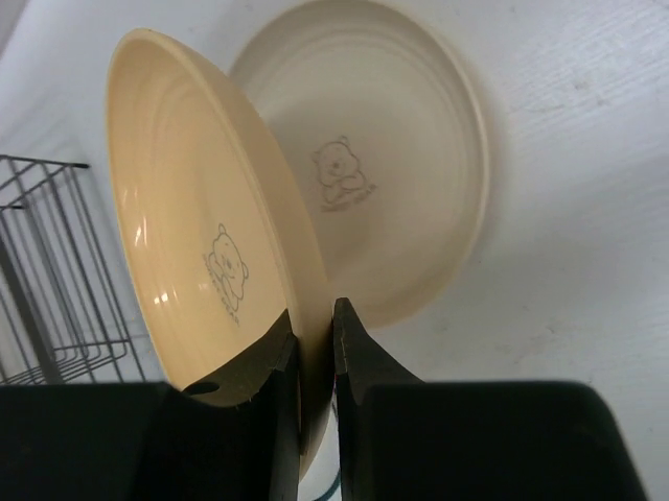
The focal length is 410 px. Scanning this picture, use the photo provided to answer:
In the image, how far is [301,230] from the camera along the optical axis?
120 mm

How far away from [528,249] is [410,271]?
7.2 centimetres

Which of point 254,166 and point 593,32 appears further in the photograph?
point 593,32

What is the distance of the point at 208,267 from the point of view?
21.3 cm

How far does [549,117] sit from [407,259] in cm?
11.3

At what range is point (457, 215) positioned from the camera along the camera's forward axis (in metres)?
0.24

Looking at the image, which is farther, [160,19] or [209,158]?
[160,19]

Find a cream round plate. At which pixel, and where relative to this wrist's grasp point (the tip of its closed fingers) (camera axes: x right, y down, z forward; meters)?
[397,177], offset (0.043, -0.066, 0.108)

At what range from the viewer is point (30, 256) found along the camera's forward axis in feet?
1.79

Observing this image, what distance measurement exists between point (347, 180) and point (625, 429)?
215mm

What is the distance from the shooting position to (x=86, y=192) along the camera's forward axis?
442 mm

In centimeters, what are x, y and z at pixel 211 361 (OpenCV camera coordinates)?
(-6.7, 5.8, 22.2)

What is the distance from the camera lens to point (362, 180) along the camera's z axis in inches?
10.54

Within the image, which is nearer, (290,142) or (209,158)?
(209,158)

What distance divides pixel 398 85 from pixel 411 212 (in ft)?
0.25

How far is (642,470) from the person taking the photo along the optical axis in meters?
0.23

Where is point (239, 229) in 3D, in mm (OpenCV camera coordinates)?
(-42, -11, 182)

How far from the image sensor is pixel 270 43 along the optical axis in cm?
28.2

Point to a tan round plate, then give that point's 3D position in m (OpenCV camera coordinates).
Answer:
[200, 231], at (-0.069, -0.011, 0.210)
